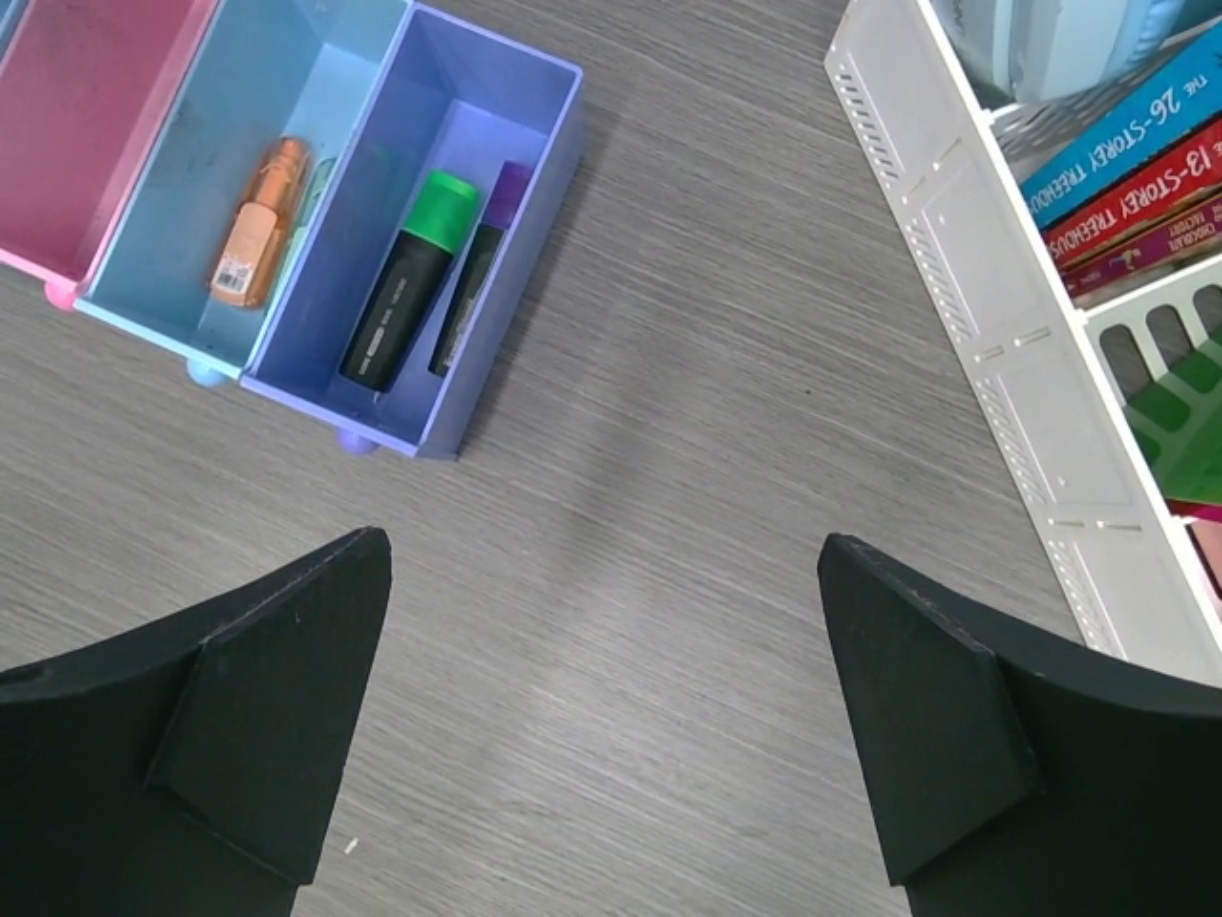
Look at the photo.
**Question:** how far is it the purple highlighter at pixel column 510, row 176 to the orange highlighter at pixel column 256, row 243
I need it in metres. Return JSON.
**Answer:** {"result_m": 0.124}

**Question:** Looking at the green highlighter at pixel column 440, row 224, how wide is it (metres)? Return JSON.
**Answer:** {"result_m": 0.027}

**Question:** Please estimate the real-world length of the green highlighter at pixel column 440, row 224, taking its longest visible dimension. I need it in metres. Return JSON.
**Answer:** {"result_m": 0.104}

